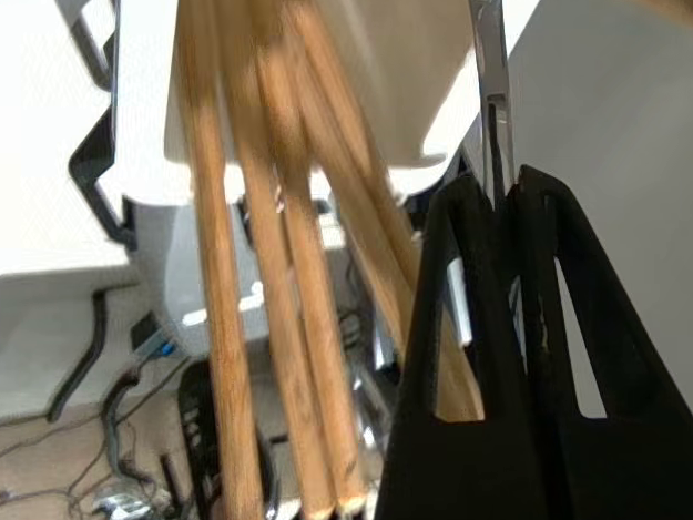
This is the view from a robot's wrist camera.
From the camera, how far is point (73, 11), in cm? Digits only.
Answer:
78
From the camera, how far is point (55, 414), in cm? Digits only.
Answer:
150
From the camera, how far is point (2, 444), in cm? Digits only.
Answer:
155
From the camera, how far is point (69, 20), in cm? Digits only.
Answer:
79
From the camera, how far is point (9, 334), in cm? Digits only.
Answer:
123
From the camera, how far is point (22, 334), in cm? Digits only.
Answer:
125
